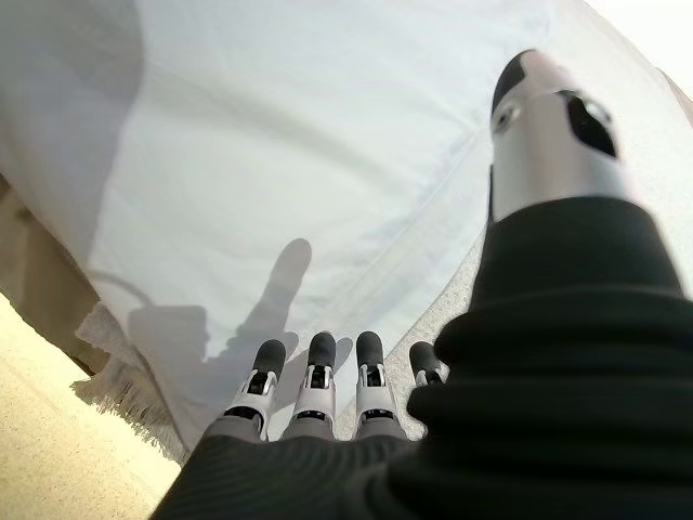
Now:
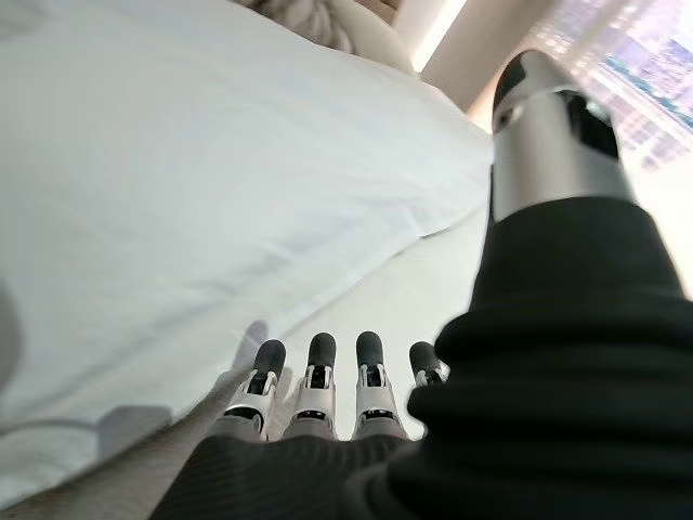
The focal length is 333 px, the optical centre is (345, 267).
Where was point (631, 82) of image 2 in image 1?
out of view
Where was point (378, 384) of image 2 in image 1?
on the gripper
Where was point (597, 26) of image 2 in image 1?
out of view
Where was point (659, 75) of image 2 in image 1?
out of view
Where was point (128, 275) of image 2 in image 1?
[249, 22]
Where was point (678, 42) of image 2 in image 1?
out of view
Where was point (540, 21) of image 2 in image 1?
out of view
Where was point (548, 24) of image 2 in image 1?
out of view
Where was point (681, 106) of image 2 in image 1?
out of view
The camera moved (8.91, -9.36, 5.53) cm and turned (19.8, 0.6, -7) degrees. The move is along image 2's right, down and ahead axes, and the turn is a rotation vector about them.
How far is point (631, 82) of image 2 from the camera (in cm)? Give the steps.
In image 1: out of view, so can't triangulate
Depth by eye ≈ 144.8 cm
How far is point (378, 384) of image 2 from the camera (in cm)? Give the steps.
In image 1: it moves with the camera, so can't triangulate
Depth by eye ≈ 12.0 cm
